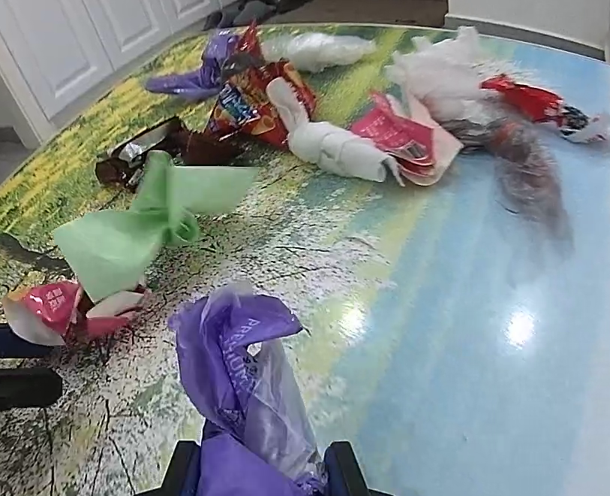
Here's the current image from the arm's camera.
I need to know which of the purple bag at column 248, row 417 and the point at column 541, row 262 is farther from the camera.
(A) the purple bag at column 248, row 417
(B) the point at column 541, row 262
B
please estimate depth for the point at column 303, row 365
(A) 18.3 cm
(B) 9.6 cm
A
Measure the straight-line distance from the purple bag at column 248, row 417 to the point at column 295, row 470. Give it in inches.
0.7 in.
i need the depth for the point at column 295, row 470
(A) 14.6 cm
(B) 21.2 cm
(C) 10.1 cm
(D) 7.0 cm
C
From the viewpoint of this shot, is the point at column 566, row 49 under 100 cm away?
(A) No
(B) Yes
A
